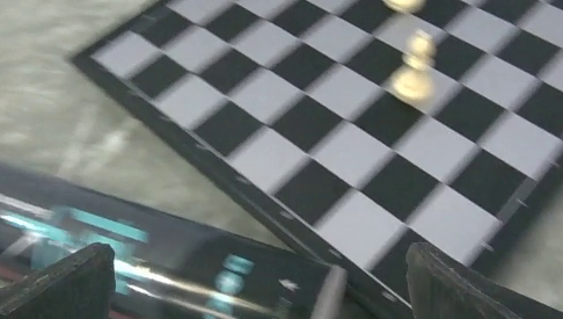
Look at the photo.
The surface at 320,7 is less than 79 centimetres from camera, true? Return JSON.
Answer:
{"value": true}
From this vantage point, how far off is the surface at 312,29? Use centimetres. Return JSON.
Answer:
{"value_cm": 36.9}
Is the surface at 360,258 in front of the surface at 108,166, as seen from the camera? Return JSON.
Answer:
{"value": true}
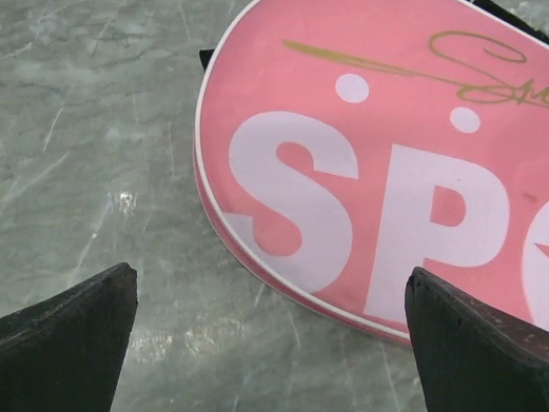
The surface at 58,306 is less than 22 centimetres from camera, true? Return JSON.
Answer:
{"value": true}
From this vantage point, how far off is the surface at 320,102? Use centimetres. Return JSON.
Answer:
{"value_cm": 26.8}
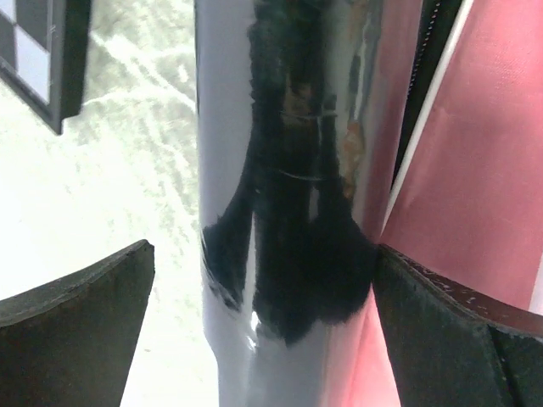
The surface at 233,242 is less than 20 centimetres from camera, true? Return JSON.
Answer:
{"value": true}
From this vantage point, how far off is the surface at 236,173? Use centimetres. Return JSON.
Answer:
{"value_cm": 10.4}
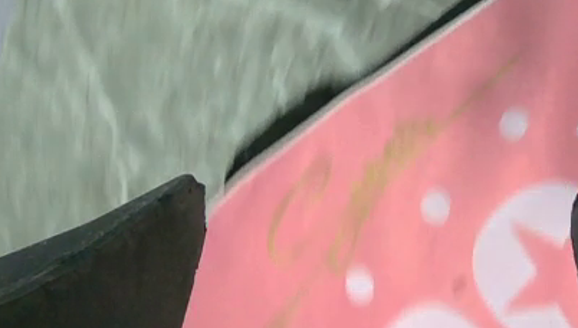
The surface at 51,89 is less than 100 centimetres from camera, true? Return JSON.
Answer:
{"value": true}
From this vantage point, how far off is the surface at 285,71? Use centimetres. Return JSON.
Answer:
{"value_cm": 40.9}
